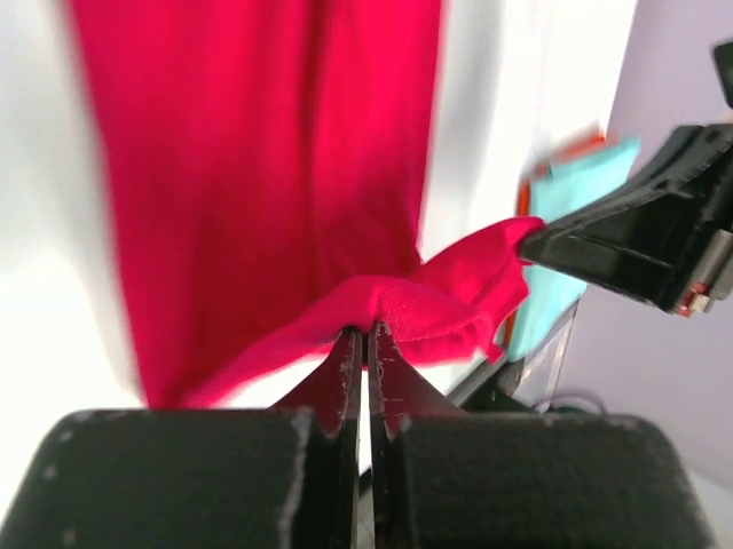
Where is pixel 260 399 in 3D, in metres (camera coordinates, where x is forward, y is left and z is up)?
(0.268, 0.065, -0.078)

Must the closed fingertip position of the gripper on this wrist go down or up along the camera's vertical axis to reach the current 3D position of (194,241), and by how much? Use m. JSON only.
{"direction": "up", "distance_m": 0.030}

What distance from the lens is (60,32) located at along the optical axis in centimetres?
14.9

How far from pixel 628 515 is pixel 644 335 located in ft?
2.633

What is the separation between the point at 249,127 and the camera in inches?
7.86

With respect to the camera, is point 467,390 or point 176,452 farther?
point 467,390

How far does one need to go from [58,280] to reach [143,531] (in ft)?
0.580

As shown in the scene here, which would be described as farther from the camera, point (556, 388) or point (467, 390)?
point (556, 388)

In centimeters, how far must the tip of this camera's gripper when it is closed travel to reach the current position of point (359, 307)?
0.6

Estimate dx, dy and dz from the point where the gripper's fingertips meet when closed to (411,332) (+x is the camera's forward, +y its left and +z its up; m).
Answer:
(0.016, -0.017, -0.006)

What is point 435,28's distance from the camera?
0.268 m

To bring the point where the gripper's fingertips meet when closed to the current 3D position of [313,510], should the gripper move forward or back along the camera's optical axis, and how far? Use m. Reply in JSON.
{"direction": "back", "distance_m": 0.107}

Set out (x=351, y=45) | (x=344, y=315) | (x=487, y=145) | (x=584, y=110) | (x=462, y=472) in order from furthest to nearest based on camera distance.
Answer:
1. (x=584, y=110)
2. (x=487, y=145)
3. (x=351, y=45)
4. (x=344, y=315)
5. (x=462, y=472)

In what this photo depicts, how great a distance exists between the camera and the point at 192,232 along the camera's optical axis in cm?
19.9

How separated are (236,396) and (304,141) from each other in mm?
144

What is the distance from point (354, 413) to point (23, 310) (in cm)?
15.3

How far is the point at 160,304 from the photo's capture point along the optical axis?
20.0 cm

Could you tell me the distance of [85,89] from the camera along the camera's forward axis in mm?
158

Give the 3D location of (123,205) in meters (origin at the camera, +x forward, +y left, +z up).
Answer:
(0.174, 0.096, 0.025)

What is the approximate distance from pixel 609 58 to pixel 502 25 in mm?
260

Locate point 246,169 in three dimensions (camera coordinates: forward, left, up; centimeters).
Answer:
(20.7, 5.6, 4.6)

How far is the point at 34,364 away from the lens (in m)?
0.173

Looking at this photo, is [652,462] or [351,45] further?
[351,45]

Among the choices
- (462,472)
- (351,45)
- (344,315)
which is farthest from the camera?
(351,45)

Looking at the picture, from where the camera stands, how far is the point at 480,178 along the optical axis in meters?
0.381

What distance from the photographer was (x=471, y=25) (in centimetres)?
30.2

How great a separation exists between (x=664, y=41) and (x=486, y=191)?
0.365m
